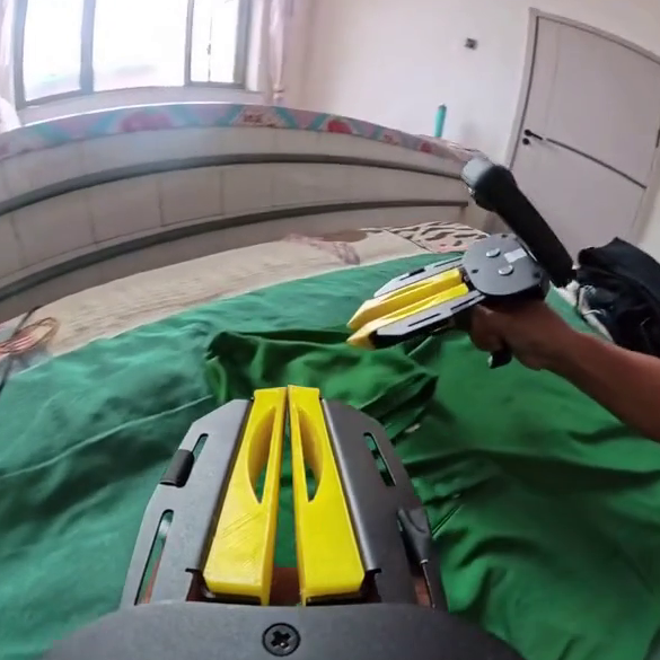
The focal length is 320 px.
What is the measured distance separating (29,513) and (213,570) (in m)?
0.323

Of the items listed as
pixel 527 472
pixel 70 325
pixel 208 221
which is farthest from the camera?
pixel 208 221

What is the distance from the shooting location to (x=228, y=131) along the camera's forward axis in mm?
1086

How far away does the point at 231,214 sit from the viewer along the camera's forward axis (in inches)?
51.11

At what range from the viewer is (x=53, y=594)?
0.133 meters

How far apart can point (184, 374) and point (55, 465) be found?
183 millimetres

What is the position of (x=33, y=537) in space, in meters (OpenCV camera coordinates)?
(-0.286, 0.185, 0.170)

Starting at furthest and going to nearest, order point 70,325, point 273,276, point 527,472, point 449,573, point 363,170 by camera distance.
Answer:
point 363,170, point 273,276, point 70,325, point 527,472, point 449,573

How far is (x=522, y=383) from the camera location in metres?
0.455

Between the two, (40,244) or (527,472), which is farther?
(40,244)

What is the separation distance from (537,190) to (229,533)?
3.207 m

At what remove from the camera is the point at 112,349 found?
14.59 inches

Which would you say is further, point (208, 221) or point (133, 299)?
point (208, 221)

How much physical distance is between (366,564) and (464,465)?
295mm

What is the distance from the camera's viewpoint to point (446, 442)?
1.084 feet

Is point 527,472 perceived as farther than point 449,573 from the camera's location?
Yes

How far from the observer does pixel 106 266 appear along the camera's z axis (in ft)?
3.245

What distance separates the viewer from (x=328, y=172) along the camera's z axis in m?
1.553

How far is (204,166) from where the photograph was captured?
1.099 m

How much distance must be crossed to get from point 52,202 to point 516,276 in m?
1.208

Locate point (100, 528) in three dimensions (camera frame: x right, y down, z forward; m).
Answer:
(-0.210, 0.174, 0.201)

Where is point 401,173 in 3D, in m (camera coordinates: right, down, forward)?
(0.467, -1.018, 1.949)

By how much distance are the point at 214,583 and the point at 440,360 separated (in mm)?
458
